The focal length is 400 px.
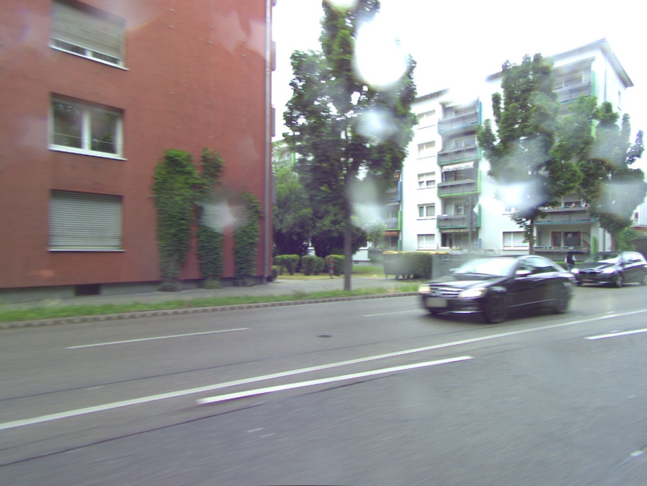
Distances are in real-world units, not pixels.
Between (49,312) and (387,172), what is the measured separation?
1072 cm

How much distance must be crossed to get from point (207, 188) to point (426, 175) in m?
27.6

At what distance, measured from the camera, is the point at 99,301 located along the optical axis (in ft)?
31.8

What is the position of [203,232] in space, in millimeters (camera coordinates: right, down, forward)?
(-4272, -359, 13994)

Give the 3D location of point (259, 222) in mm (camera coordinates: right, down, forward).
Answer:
(-2626, -806, 16094)

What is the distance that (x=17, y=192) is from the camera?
10330 mm

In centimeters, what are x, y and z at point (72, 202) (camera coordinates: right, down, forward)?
(-743, -114, 1147)

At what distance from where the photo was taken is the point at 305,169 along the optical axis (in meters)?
13.0

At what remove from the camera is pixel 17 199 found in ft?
33.8

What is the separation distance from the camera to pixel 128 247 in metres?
12.4

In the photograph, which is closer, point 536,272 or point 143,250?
point 536,272

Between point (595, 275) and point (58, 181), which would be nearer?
point (58, 181)

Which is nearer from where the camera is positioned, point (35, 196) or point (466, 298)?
point (466, 298)

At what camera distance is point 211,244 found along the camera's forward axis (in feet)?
46.6

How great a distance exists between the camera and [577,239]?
1178 inches

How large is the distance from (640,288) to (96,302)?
725 inches

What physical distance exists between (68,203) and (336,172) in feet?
29.2

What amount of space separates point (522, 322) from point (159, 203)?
35.9 ft

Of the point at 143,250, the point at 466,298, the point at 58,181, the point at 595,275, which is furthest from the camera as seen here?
the point at 595,275

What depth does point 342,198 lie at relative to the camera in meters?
14.1

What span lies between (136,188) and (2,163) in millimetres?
3428

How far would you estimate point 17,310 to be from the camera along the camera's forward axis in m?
8.31

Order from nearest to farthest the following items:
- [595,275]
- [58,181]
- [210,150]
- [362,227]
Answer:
[58,181] < [210,150] < [595,275] < [362,227]
